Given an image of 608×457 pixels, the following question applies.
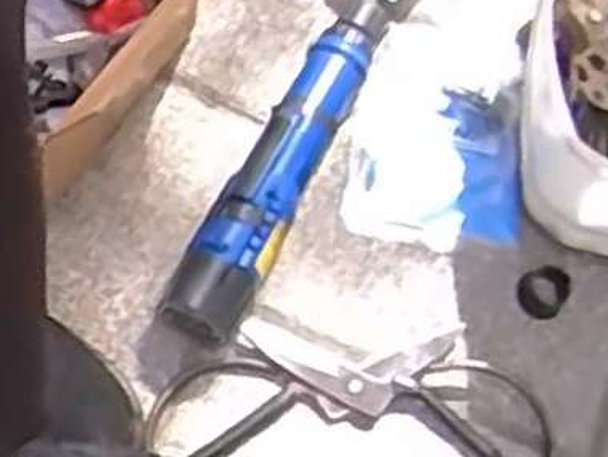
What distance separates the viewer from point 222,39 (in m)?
0.813

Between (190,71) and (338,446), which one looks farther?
(190,71)

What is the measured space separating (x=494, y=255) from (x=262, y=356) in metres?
0.163

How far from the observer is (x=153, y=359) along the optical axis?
72.2 cm

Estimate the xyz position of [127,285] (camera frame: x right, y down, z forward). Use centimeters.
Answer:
(-11.1, 3.6, 74.6)

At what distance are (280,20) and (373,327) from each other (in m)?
0.228

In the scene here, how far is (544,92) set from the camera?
725 millimetres

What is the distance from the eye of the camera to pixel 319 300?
75.0 cm

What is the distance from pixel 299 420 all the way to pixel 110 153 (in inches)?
8.50

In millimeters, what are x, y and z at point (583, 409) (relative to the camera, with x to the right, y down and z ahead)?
(170, 110, 731)

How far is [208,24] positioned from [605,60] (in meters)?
0.270

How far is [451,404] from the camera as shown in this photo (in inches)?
28.71

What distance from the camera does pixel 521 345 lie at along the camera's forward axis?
74.1 cm

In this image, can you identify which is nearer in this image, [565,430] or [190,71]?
[565,430]

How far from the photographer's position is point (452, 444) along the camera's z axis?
2.372ft

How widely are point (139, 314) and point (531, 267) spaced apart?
24.9cm

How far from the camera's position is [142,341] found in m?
0.724

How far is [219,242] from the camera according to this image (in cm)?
70.4

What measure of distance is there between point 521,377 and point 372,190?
0.152 m

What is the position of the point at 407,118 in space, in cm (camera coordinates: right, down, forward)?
(6.9, -7.3, 78.8)
